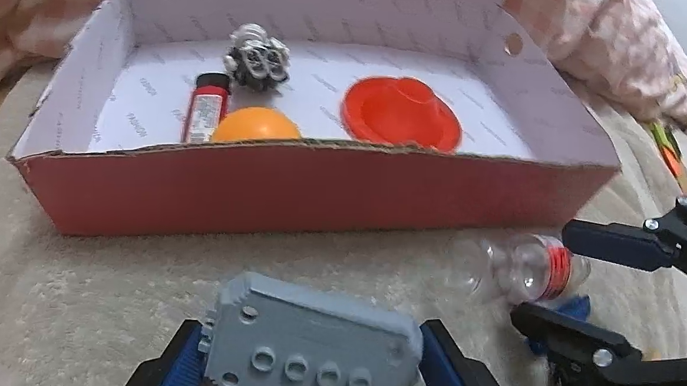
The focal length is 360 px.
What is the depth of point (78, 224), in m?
0.125
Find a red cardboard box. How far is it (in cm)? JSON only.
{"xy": [303, 200], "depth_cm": 13.1}
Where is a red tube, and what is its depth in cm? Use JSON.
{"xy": [206, 109], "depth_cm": 16.4}
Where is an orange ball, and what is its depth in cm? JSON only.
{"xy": [256, 127], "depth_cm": 12.7}
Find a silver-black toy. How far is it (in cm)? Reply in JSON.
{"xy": [256, 59], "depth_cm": 17.9}
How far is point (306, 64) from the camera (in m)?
0.217
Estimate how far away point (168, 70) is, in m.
0.199
